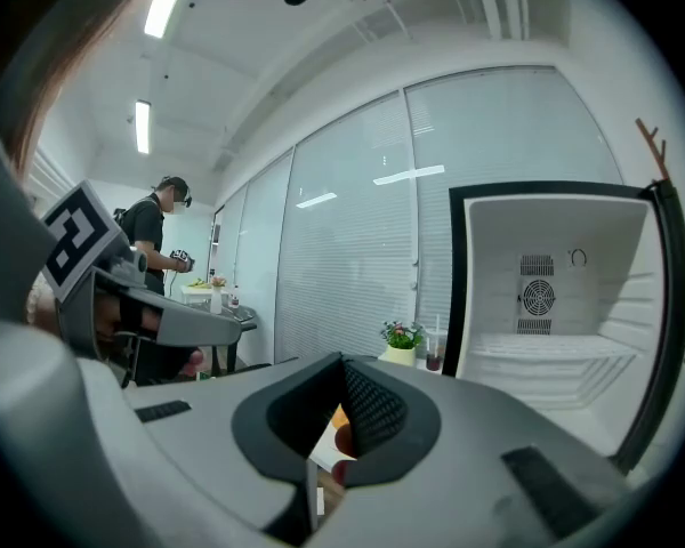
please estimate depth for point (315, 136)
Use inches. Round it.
50 inches
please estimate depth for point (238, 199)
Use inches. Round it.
91 inches
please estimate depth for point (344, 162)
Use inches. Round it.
41 inches
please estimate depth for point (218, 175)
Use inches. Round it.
130 inches
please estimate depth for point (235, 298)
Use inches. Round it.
63 inches
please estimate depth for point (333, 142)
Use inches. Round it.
44 inches
